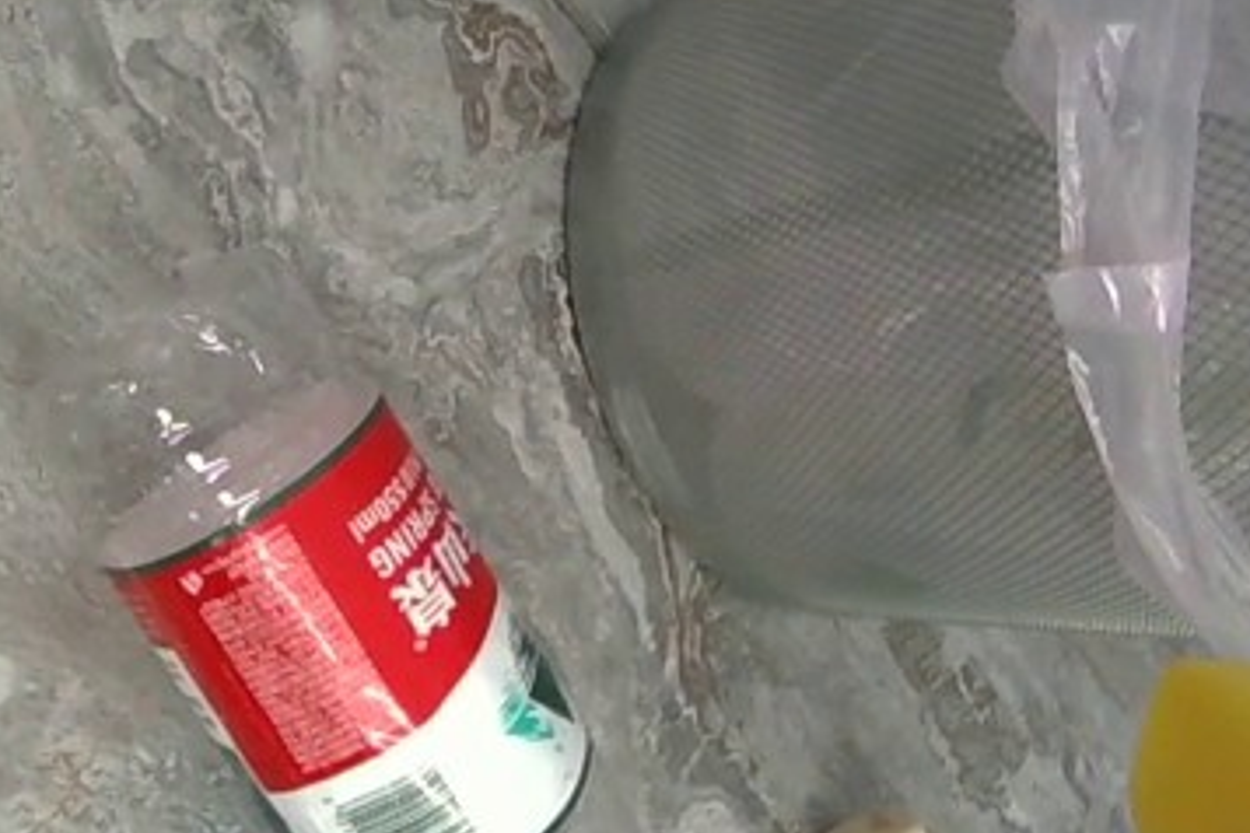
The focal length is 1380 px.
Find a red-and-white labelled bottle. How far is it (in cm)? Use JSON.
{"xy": [309, 586], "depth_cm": 25.4}
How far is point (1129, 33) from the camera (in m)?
0.252
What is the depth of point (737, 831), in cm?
39.6
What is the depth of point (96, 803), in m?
0.277
